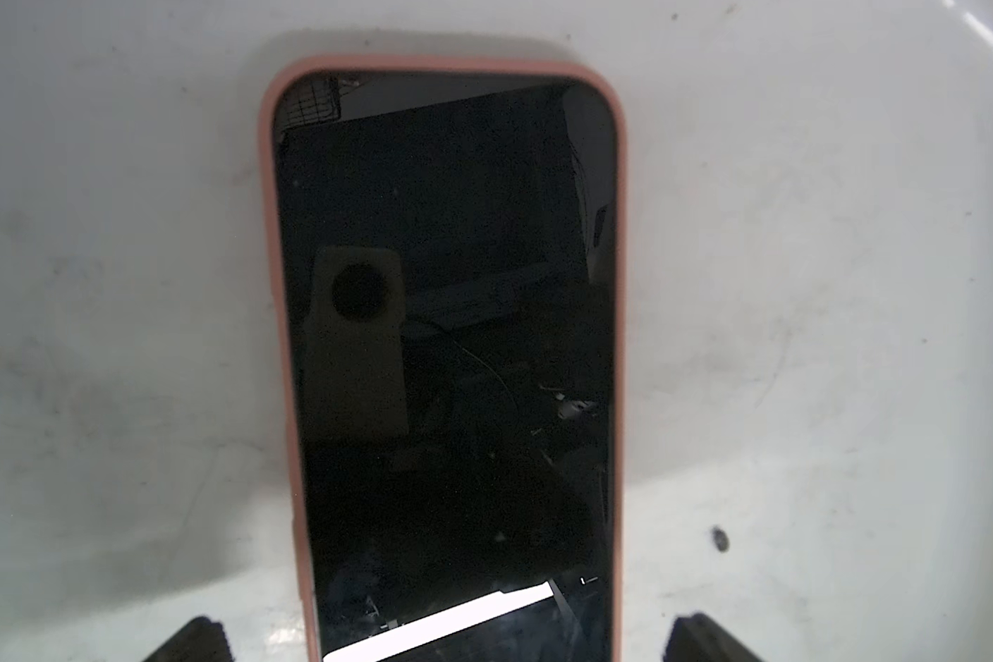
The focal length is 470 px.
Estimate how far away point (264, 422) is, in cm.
10.5
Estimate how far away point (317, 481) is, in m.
0.098
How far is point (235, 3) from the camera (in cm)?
8.9
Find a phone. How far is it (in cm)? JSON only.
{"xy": [443, 173], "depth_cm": 9.4}
